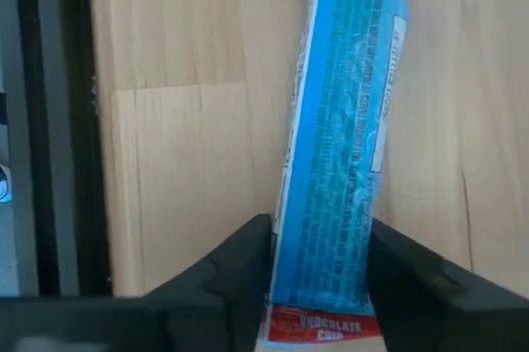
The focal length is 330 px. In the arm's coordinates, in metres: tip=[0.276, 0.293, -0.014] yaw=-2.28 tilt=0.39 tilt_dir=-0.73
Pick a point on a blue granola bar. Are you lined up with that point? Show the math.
Blue granola bar: pixel (332, 150)
Spot straight below the gripper: (316, 236)
Error right in the picture ≈ 0.002 m
Error up in the picture ≈ 0.027 m
Picture right, in the arm's axes = (cos(yaw), sin(yaw)) = (cos(-2.28), sin(-2.28)) = (-0.651, -0.759)
Picture up, in the arm's axes = (-sin(yaw), cos(yaw)) = (0.759, -0.651)
Move = error right × picture right + error up × picture up = 0.002 × (-0.651, -0.759) + 0.027 × (0.759, -0.651) = (0.019, -0.019) m
Goal = tip + move = (0.276, 0.293) + (0.019, -0.019) = (0.295, 0.274) m
Length of the move = √(0.019² + (-0.019)²) = 0.027 m
Lined up (within 0.02 m)? 0.027 ≥ 0.02, so no
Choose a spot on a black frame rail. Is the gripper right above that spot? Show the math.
Black frame rail: pixel (51, 150)
Spot straight below the gripper: (316, 236)
Error right in the picture ≈ -0.078 m
Error up in the picture ≈ 0.027 m
Picture right, in the arm's axes = (cos(yaw), sin(yaw)) = (cos(-2.28), sin(-2.28)) = (-0.651, -0.759)
Picture up, in the arm's axes = (-sin(yaw), cos(yaw)) = (0.759, -0.651)
Move = error right × picture right + error up × picture up = -0.078 × (-0.651, -0.759) + 0.027 × (0.759, -0.651) = (0.071, 0.042) m
Goal = tip + move = (0.276, 0.293) + (0.071, 0.042) = (0.347, 0.335) m
Length of the move = √(0.071² + 0.042²) = 0.082 m
Lined up (within 0.02 m)? 0.082 ≥ 0.02, so no
